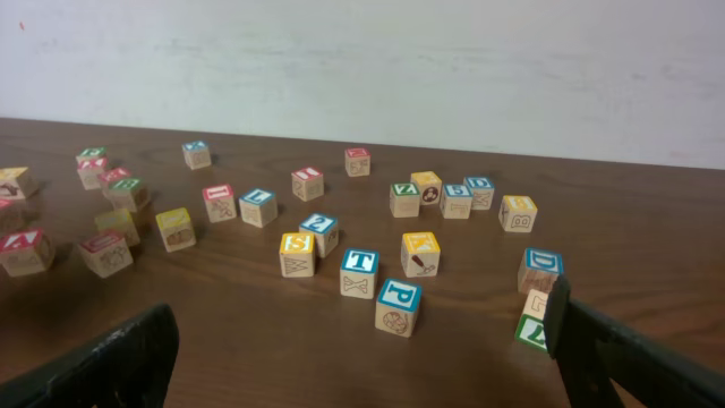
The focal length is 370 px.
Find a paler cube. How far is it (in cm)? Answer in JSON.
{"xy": [321, 224], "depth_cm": 36.4}
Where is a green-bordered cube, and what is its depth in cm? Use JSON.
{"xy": [403, 190], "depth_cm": 42.2}
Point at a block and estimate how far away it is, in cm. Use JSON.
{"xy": [399, 298], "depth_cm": 28.1}
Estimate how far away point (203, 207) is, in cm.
44.3
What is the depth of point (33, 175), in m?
0.511
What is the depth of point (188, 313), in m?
0.307
